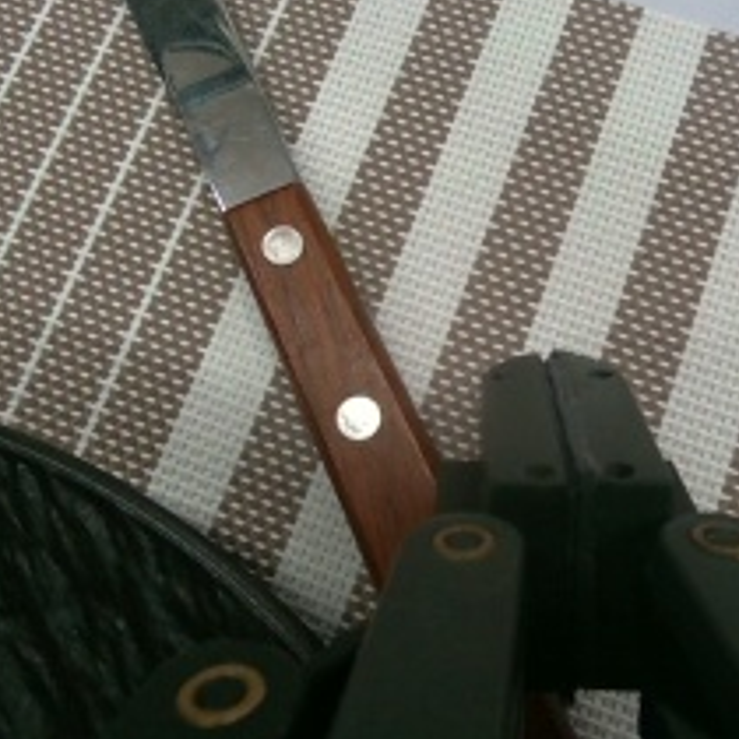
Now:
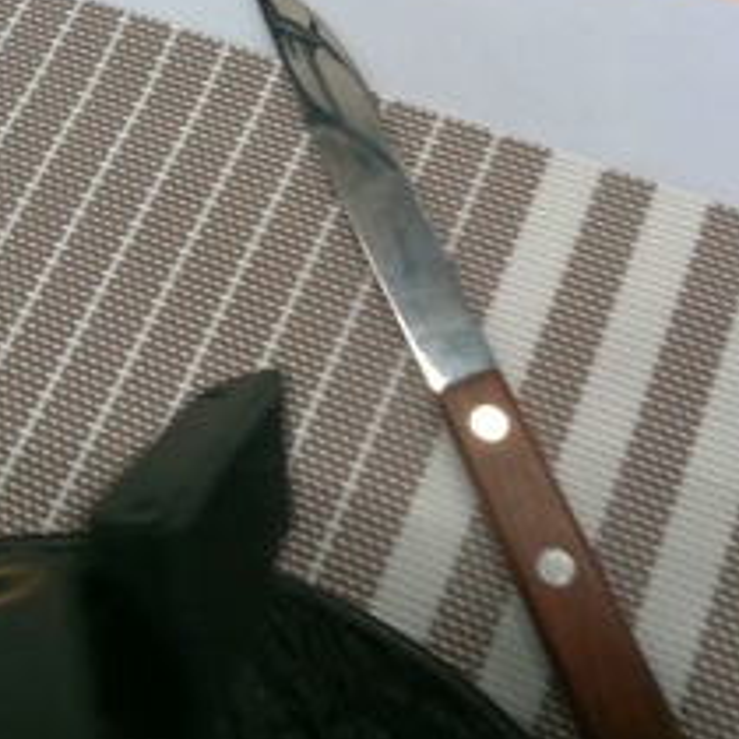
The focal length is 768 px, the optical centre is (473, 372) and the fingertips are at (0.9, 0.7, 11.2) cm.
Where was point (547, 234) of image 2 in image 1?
[378, 32]
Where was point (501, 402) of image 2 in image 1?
[301, 223]
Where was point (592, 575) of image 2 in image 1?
[404, 426]
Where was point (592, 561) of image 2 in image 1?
[407, 409]
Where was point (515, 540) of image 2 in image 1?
[310, 388]
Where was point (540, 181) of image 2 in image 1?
out of view
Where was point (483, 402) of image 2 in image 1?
[279, 224]
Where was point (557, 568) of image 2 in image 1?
[361, 419]
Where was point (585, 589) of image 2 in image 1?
[394, 443]
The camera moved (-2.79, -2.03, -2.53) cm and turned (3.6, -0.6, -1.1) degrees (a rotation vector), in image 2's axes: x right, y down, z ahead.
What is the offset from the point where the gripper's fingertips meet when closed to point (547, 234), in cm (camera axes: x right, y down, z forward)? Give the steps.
In image 1: (378, 32)
Lens distortion: small
With the camera's turn undone = (378, 32) rotated by (-3.6, 0.6, 1.1) degrees = (394, 87)
Parallax in x = 394 - 547 = -153 px
Pixels from centre = 394 - 473 = -79 px
Depth = (focal length · move right - pixels from centre · move ahead) / parallax = (768 · (-2.79) - (-79) · (-2.53)) / (-153) = (-2142.72 - 199.87) / (-153) = -2342.59 / (-153) = 15.3 cm
Right of the camera = (x - centre x) · depth / focal length = (547 - 473) · 15.3 / 768 = 1.5 cm
Down from the camera = (y - centre y) · depth / focal length = (234 - 372) · 15.3 / 768 = -2.7 cm
From the fingertips = (right, down, depth) - fingertips = (1.5, -2.7, 15.3) - (0.9, 0.7, 11.2) = (0.6, -3.4, 4.1) cm
Between the fingers? no
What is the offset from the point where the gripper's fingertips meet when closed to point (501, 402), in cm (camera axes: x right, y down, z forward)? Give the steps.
In image 1: (301, 223)
Lens distortion: small
With the camera's turn undone = (301, 223) rotated by (-3.6, 0.6, 1.1) degrees = (314, 270)
Parallax in x = 314 - 501 = -187 px
Pixels from centre = 314 - 473 = -159 px
Depth = (focal length · move right - pixels from centre · move ahead) / parallax = (768 · (-2.79) - (-159) · (-2.53)) / (-187) = (-2142.72 - 402.27) / (-187) = -2544.99 / (-187) = 13.6 cm
Right of the camera = (x - centre x) · depth / focal length = (501 - 473) · 13.6 / 768 = 0.5 cm
Down from the camera = (y - centre y) · depth / focal length = (402 - 372) · 13.6 / 768 = 0.5 cm
From the fingertips = (right, down, depth) - fingertips = (0.5, 0.5, 13.6) - (0.9, 0.7, 11.2) = (-0.4, -0.2, 2.4) cm
Between the fingers? no
